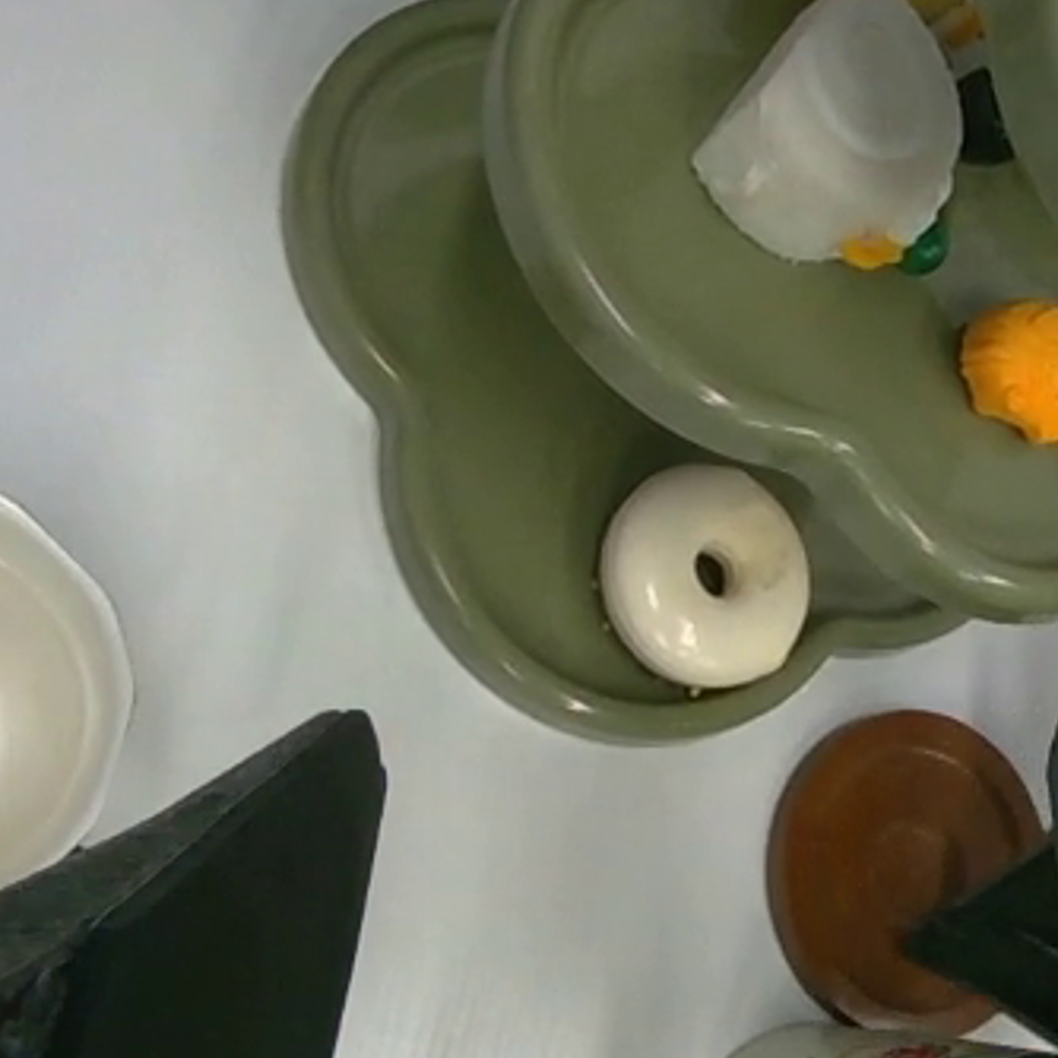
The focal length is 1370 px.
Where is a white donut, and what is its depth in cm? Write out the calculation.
Position in the image: (704, 571)
Opposite edges: (600, 578), (809, 578)
Size in the image = 809 - 600 = 209 px
Real size ≈ 6.7 cm
Depth = focal length × real size / size in the image = 1370 × 6.7 / 209 = 43.9 cm
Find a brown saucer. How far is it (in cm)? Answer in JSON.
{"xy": [901, 815], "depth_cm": 46.2}
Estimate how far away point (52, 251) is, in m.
0.37
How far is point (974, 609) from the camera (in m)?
0.33
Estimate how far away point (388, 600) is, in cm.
39.9
